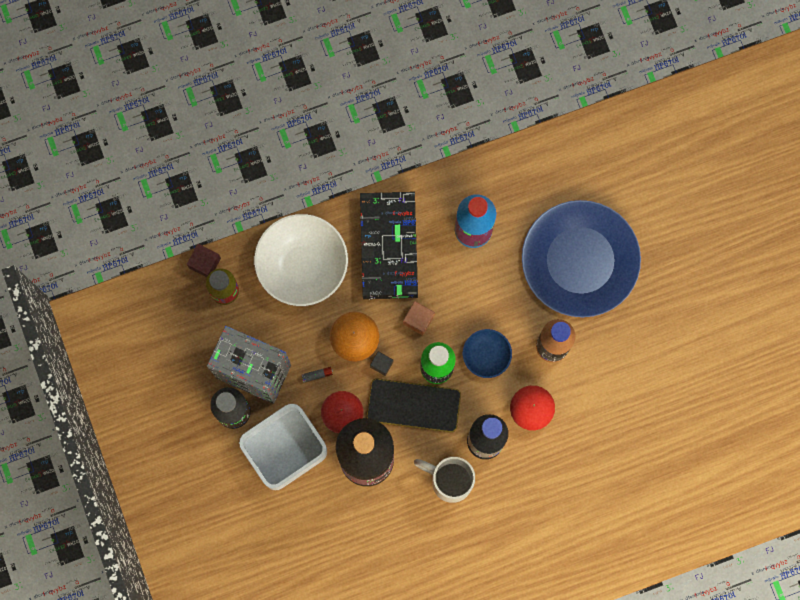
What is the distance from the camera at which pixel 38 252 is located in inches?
161.98

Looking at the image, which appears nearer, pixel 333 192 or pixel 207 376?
pixel 207 376

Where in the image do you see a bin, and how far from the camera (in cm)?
[283,447], 312.9 cm

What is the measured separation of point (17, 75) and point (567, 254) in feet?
5.072

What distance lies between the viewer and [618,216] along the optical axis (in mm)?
3176

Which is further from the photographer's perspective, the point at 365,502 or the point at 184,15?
the point at 184,15

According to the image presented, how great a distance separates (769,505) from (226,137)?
5.180ft

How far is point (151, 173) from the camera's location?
414.3 centimetres

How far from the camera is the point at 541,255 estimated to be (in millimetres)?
3176

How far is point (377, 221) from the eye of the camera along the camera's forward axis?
3.153 meters

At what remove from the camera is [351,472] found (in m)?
2.891

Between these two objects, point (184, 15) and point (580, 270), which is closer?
point (580, 270)

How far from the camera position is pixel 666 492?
3.121 meters

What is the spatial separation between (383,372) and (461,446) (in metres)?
0.176

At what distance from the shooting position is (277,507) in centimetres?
311.6

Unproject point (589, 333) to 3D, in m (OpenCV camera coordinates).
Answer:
(0.311, 0.055, 3.163)

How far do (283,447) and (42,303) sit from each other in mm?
451

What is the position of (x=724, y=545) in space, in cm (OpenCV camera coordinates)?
(52.4, 39.6, 310.7)
